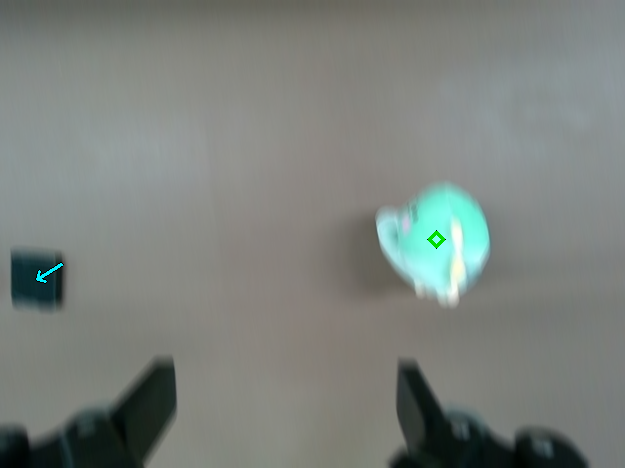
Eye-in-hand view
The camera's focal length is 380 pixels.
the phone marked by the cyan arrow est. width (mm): 78
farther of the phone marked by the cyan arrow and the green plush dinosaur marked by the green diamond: phone
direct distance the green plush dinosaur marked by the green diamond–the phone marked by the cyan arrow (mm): 613
